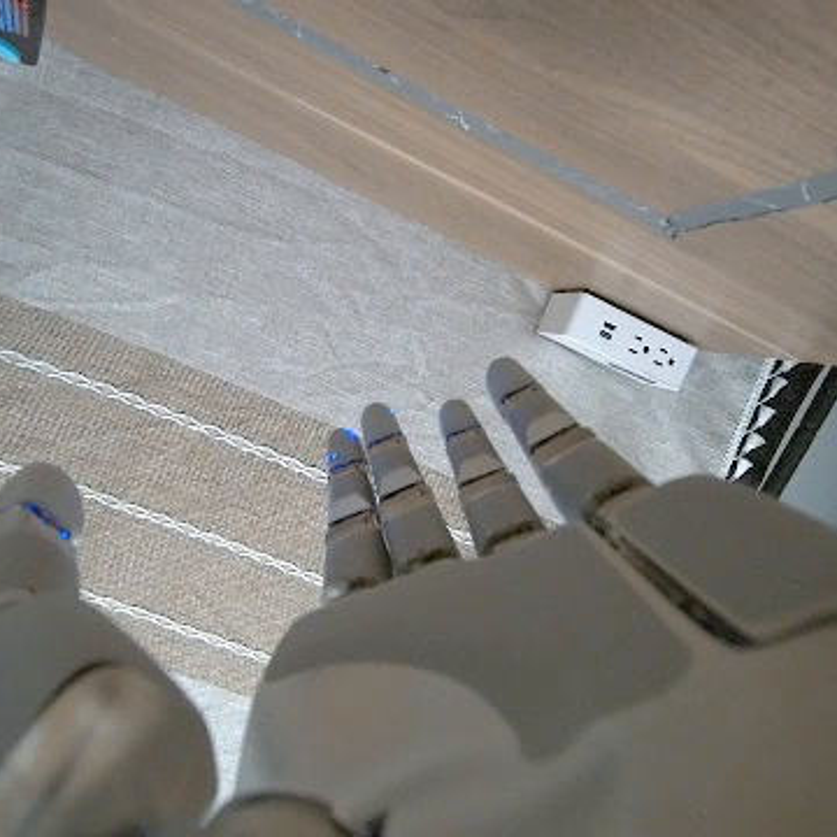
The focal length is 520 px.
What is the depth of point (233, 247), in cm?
53.7
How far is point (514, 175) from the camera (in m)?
0.322
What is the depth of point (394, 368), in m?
0.572
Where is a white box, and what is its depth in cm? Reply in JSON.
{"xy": [621, 347], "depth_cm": 51.9}
